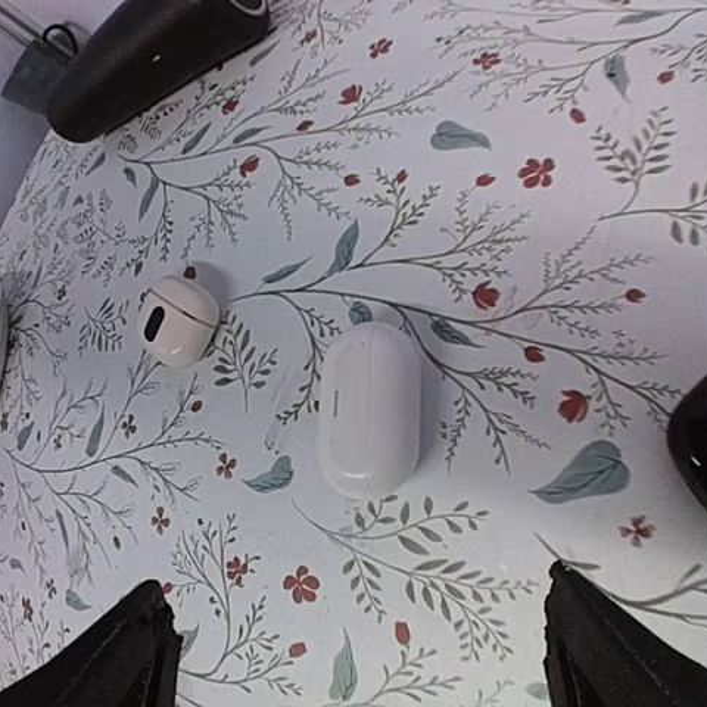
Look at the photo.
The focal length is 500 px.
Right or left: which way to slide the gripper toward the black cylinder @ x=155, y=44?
Left.
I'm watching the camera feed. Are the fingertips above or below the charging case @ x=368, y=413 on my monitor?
In the camera image, the fingertips are below the charging case @ x=368, y=413.
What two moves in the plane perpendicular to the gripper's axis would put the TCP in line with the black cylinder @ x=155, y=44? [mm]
Move the gripper 143mm to the left and 161mm up.
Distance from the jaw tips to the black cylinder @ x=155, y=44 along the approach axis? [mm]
Something like 304mm.
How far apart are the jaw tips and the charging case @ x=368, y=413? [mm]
Around 89mm, I'd say.
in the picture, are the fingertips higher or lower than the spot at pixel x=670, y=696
In the picture, the fingertips appear higher than the spot at pixel x=670, y=696.
